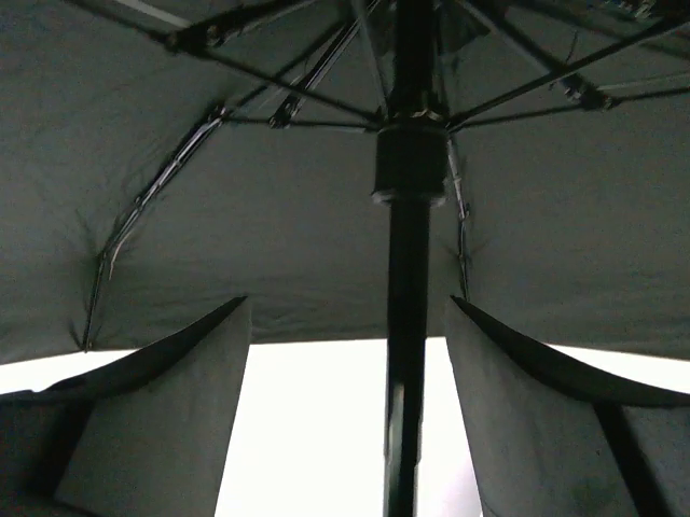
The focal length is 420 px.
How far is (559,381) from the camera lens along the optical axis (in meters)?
0.079

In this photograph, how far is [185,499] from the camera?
0.092 m
